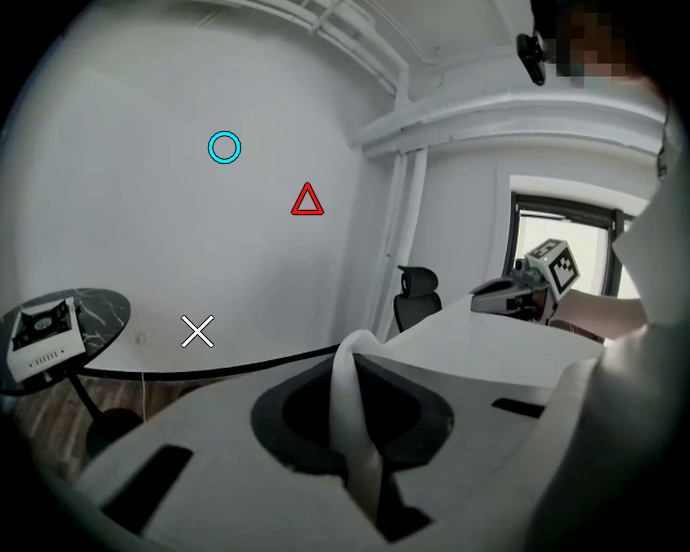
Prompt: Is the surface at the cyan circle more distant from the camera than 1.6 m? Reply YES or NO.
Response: NO

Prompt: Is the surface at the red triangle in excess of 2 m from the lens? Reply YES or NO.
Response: NO

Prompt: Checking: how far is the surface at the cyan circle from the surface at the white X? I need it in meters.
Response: About 1.20 m apart.

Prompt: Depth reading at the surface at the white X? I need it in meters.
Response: Somewhere near 0.84 m.

